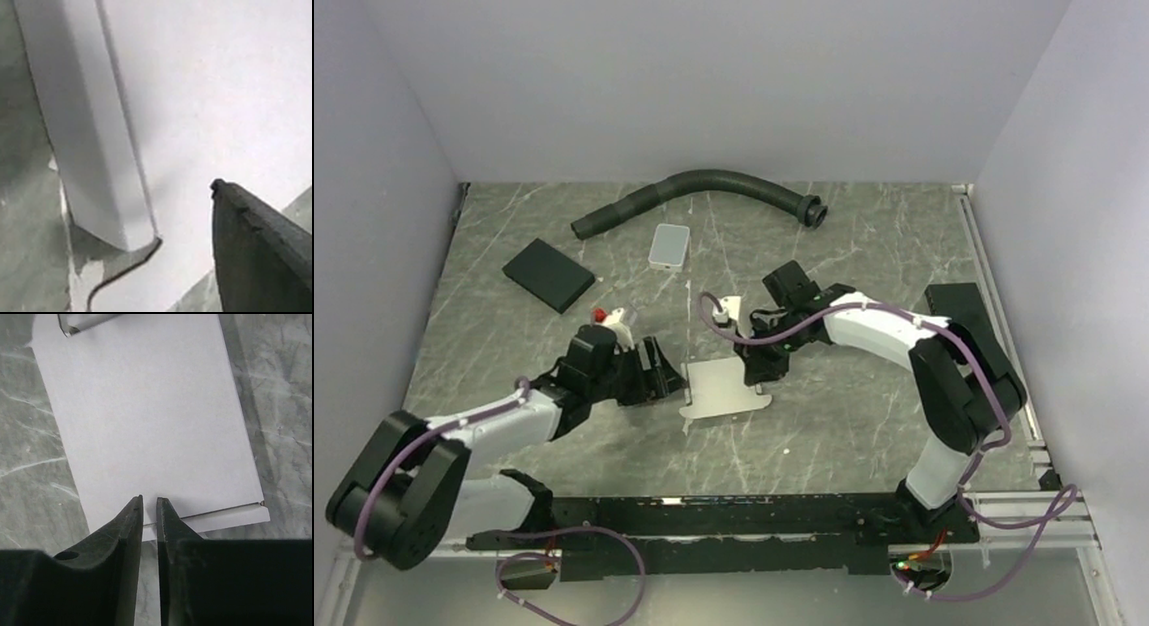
The z-distance from the camera to the spot at pixel (198, 27) is 18.0 cm.
In the depth comparison of the narrow wall at (98, 100) and the spot at pixel (53, 173), the closer one is the narrow wall at (98, 100).
The spot at pixel (173, 287) has a depth from the camera of 19.8 cm.
The spot at pixel (248, 214) lies at roughly 12.1 cm from the camera.
The spot at pixel (141, 192) lies at roughly 17.9 cm from the camera.
From where the picture was taken, the spot at pixel (18, 67) is about 17.4 cm away.
